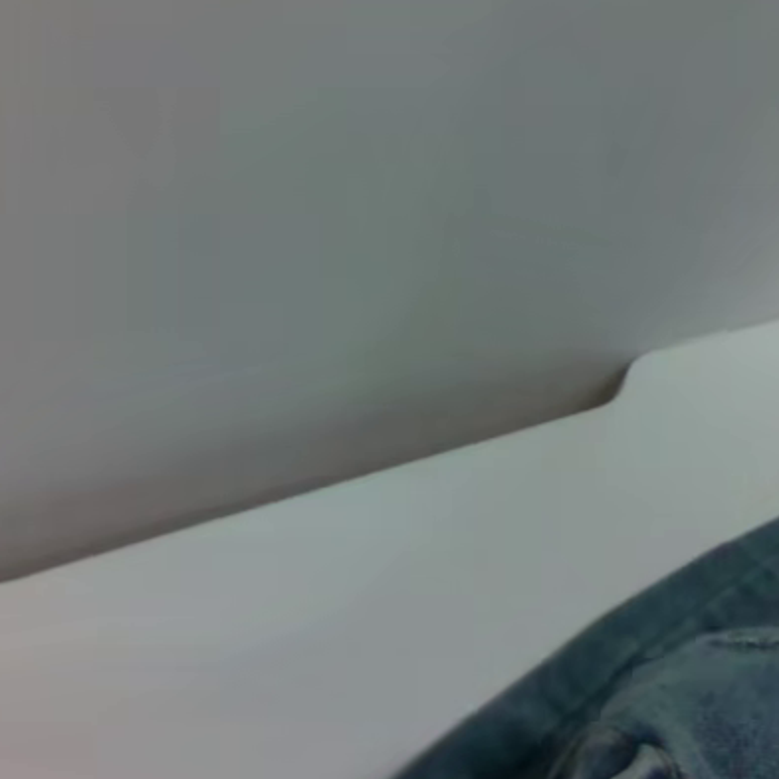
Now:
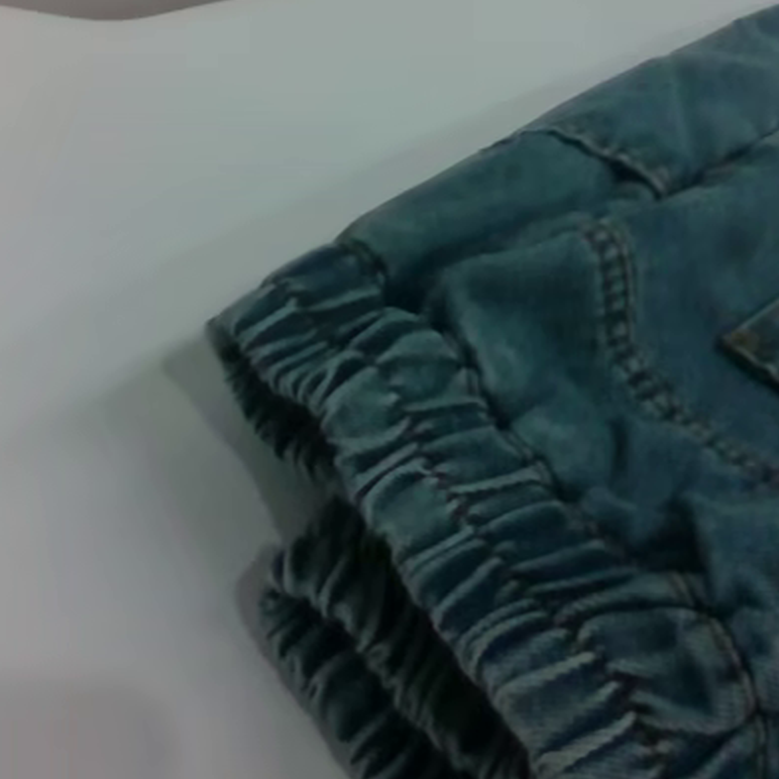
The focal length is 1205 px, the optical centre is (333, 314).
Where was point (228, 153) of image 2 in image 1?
[64, 736]
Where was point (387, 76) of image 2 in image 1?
[231, 639]
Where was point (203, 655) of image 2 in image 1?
out of view
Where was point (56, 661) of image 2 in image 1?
out of view
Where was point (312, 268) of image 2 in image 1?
out of view
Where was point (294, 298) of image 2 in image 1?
out of view
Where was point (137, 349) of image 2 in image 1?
out of view
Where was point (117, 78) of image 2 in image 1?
out of view
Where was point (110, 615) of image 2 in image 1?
out of view
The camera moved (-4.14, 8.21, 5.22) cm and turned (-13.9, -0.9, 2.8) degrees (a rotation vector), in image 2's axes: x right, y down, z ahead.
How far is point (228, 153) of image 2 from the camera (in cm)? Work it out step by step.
Same point in image 1: (64, 736)
Lens distortion: small
Without the rotation = (64, 736) rotated by (13.9, 0.9, -2.8) degrees = (110, 438)
Shift in y = 438 − 153 = 285 px
Pixels from centre = 438 − 314 = 124 px
Depth = (focal length × move down − pixels from centre × move ahead) / shift = (1205 × 8.21 − 124 × 5.22) / 285 = (9893.05 − 647.28) / 285 = 9245.77 / 285 = 32.4 cm
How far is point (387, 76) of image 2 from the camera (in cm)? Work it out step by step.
Same point in image 1: (231, 639)
Lens distortion: small
Without the rotation = (231, 639) rotated by (13.9, 0.9, -2.8) degrees = (262, 343)
Shift in y = 343 − 76 = 267 px
Pixels from centre = 343 − 314 = 29 px
Depth = (focal length × move down − pixels from centre × move ahead) / shift = (1205 × 8.21 − 29 × 5.22) / 267 = (9893.05 − 151.38) / 267 = 9741.67 / 267 = 36.5 cm
